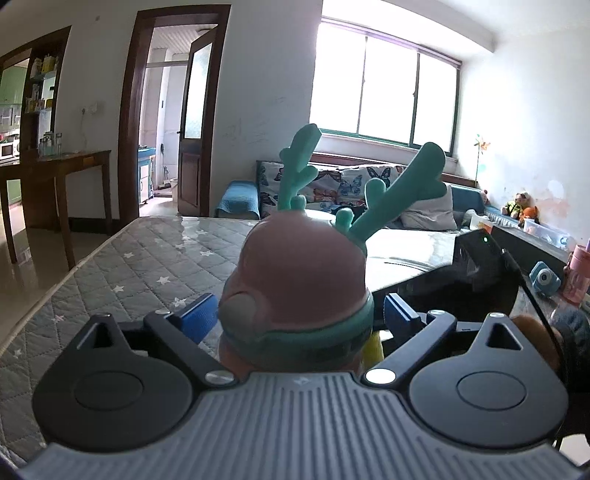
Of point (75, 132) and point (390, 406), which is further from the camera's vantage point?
point (75, 132)

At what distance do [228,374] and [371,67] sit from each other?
3300mm

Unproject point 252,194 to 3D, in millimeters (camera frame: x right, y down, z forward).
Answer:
(-304, -240, 1685)

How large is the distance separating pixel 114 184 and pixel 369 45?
2998 mm

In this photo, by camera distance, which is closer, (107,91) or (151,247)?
(151,247)

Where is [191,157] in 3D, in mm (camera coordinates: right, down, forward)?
(-1081, -740, 2482)

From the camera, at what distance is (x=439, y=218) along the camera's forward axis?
2.11 metres

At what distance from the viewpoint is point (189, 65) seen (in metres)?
2.44

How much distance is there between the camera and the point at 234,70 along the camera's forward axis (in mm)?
1927

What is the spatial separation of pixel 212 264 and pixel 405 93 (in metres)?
3.17

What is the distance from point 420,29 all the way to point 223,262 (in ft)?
10.49

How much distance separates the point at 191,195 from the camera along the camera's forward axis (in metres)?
2.56

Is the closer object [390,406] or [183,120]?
[390,406]

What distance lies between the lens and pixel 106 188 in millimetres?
1928

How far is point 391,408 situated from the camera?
0.05 meters

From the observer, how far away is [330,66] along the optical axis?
2596mm

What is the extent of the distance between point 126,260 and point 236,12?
7.727ft

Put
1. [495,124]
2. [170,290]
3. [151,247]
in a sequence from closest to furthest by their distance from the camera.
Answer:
[170,290], [151,247], [495,124]

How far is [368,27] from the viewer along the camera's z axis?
7.953 ft

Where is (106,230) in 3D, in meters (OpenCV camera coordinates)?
(-1.774, -0.018, 2.047)

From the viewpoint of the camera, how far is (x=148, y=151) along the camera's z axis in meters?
2.96

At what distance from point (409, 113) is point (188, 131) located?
248.0cm

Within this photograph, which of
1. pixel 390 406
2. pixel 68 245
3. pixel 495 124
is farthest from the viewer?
pixel 495 124
